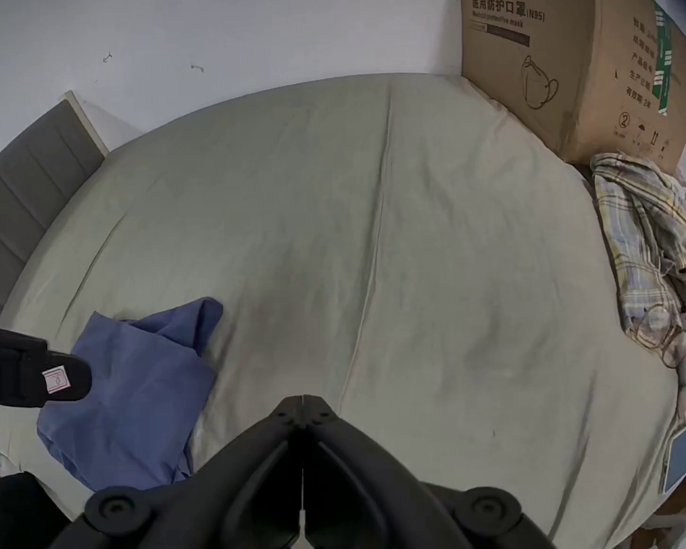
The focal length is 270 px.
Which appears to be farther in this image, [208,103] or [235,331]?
[208,103]

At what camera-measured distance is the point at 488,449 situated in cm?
17.1

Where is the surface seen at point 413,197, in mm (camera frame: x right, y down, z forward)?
(96, -102, 346)

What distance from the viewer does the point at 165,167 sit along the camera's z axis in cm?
51.4

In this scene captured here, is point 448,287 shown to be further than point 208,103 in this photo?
No

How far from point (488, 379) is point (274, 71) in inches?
40.32

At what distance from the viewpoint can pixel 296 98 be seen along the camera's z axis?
654 millimetres

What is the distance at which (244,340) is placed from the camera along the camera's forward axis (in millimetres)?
245

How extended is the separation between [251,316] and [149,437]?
16.1 centimetres

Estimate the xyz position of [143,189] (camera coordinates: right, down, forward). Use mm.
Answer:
(-437, -200, 469)

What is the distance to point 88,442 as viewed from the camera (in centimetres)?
16.0

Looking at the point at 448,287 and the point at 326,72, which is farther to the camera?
the point at 326,72

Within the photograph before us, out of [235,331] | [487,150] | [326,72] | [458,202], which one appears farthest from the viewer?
[326,72]

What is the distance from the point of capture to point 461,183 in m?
0.359

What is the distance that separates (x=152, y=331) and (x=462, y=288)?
0.336m

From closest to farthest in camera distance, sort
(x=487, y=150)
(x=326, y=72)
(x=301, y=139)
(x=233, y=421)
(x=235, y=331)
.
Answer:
(x=233, y=421)
(x=235, y=331)
(x=487, y=150)
(x=301, y=139)
(x=326, y=72)

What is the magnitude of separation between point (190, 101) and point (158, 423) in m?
1.076

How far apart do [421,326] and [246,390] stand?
170 mm

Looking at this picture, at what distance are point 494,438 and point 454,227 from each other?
23.1 centimetres

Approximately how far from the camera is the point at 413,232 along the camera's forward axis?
30.9cm

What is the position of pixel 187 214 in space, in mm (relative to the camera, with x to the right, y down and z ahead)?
(-247, -102, 379)

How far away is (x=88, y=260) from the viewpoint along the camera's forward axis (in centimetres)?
35.3

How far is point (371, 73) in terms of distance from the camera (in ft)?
2.567
